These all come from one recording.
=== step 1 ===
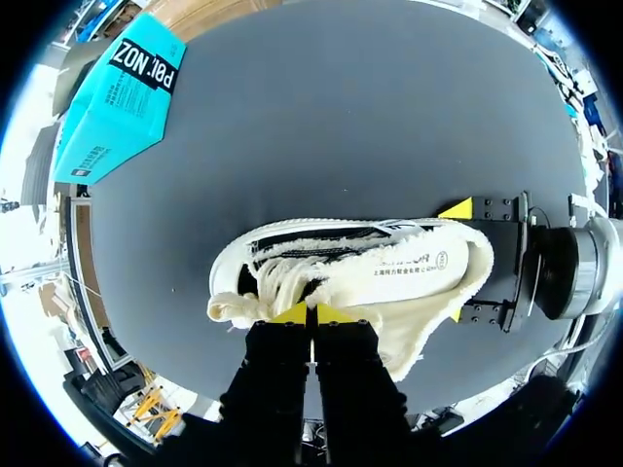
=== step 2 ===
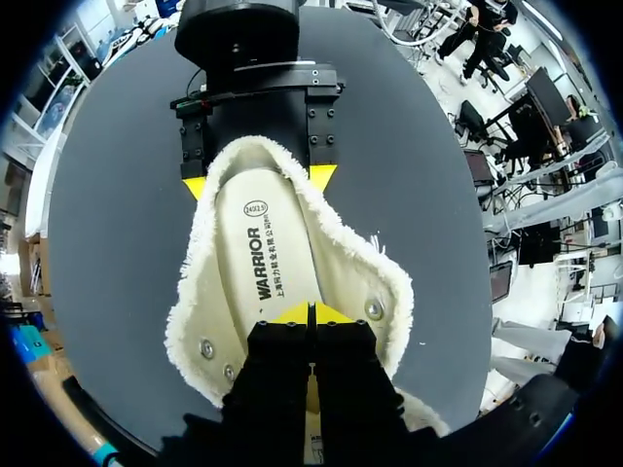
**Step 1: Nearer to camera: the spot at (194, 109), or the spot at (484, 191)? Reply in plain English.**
The spot at (484, 191) is the nearer one.

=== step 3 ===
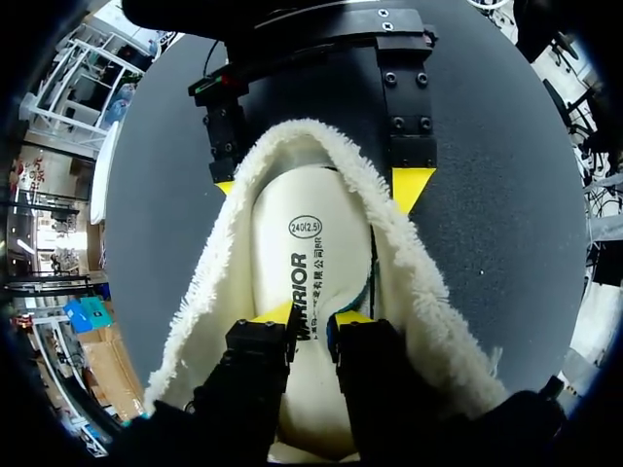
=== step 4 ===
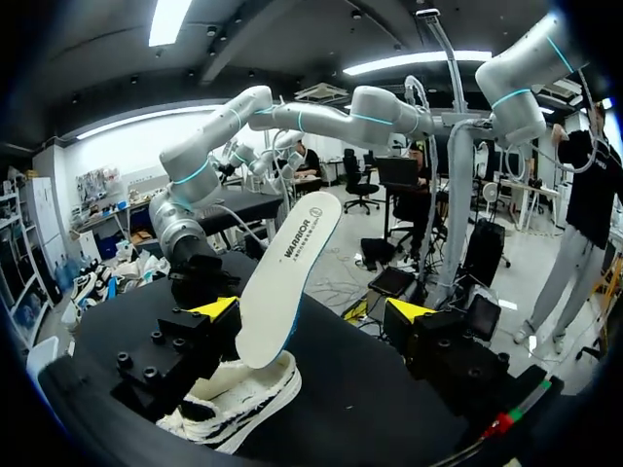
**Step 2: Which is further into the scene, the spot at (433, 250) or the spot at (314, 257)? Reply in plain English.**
That's the spot at (433, 250).

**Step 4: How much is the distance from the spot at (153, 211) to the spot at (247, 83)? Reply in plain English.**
Close to 4.943m.

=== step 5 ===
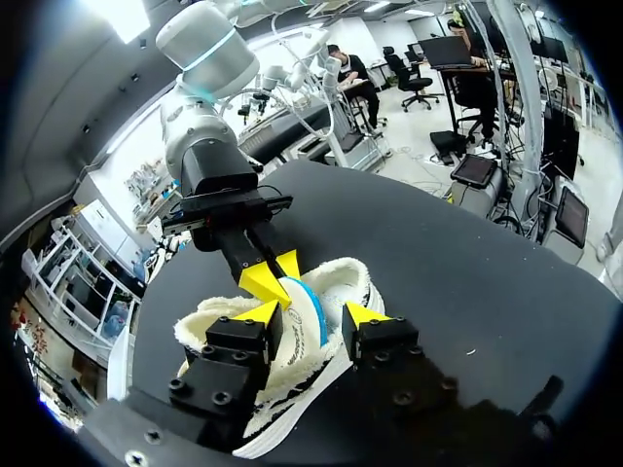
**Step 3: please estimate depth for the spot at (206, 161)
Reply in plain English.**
I'd estimate 0.153m.

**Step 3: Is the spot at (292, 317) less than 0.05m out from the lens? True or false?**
false

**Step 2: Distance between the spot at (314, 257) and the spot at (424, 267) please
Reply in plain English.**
Somewhere around 0.121m.

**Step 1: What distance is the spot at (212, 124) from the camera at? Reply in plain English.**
It's about 0.213m away.

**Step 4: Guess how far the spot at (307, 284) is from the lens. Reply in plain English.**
1.781m, roughly.

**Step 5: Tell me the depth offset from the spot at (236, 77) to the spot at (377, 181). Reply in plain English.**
Something like 0.104m.

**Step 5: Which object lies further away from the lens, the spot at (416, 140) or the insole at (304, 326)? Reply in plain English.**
The spot at (416, 140).

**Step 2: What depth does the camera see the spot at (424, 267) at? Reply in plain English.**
About 0.176m.

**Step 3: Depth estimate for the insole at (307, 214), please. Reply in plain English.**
That's 0.101m.

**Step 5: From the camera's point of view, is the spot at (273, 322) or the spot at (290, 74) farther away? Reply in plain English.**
the spot at (290, 74)

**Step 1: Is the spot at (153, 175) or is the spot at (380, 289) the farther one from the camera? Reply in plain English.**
That would be the spot at (153, 175).

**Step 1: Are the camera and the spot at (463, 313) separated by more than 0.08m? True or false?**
true

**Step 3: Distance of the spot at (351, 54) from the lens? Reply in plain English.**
Somewhere near 0.121m.

